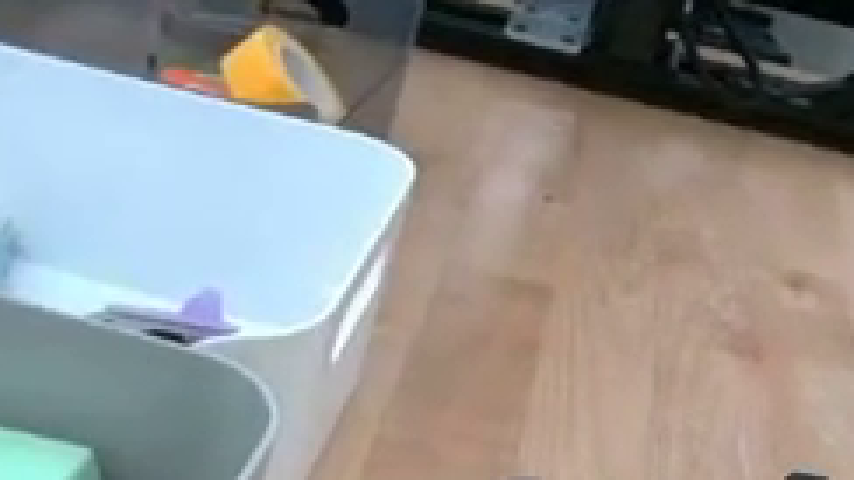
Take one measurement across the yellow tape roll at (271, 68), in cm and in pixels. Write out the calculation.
Physical size ≈ 4.9 cm
Opposite edges: (224, 56), (330, 80)
Apparent size = √((330 − 224)² + (80 − 56)²) = 109 px
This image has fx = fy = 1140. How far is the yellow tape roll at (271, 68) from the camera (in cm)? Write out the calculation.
Depth = focal length × physical size / apparent size = 1140 × 4.9 / 109 = 51.2 cm
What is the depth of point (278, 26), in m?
0.547
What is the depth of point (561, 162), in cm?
61.4
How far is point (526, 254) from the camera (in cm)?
51.3
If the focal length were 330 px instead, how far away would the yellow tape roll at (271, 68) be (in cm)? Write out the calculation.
Depth = focal length × physical size / apparent size = 330 × 4.9 / 109 = 14.8 cm
